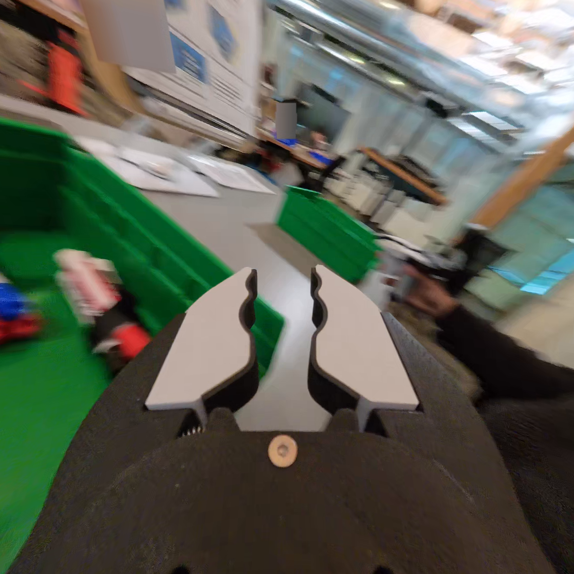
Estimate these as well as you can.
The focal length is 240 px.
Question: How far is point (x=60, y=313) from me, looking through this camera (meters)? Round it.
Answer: 0.21 m.

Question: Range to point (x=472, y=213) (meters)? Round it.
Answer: 4.84 m.

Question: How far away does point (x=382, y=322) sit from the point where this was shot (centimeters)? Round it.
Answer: 9 cm.

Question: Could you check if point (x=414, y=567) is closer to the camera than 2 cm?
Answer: No.

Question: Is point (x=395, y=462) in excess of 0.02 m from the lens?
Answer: Yes.

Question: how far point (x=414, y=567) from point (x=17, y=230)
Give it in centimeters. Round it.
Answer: 38 cm.

